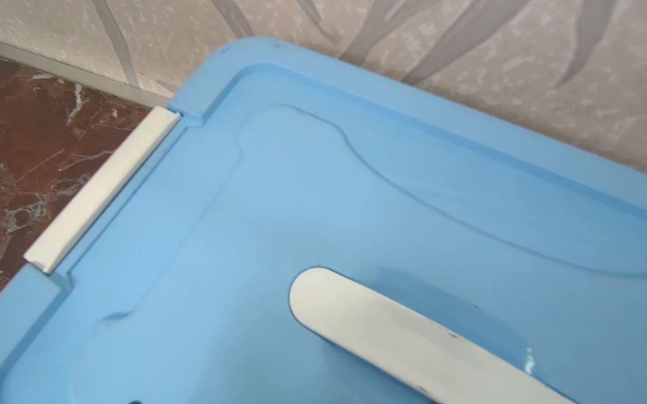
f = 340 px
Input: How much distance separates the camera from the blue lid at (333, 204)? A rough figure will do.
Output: It's roughly 16 centimeters from the lens.
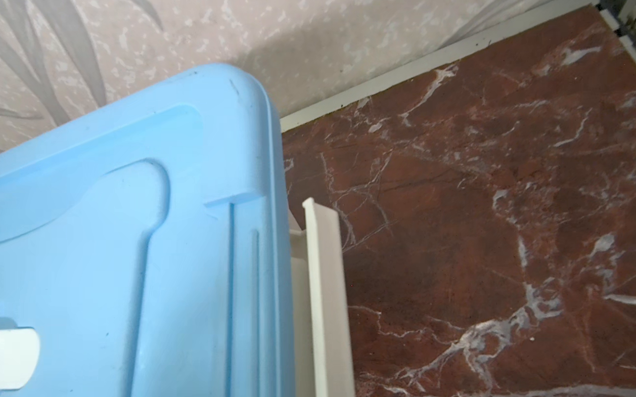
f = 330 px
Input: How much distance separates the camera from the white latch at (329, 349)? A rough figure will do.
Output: It's roughly 10 centimeters from the lens.
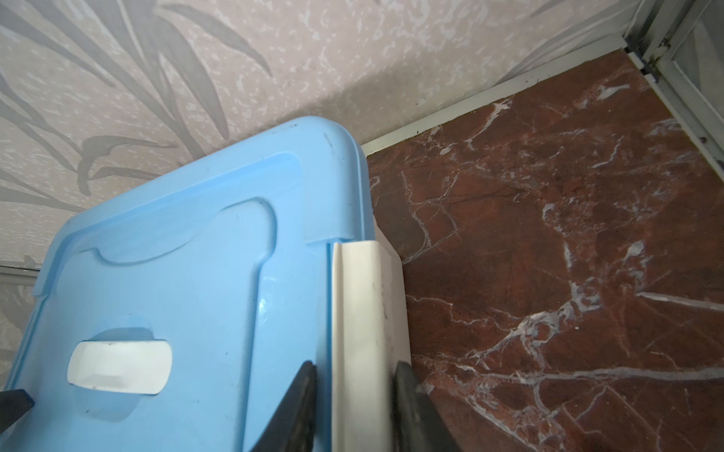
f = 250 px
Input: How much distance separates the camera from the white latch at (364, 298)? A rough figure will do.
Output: It's roughly 10 centimeters from the lens.
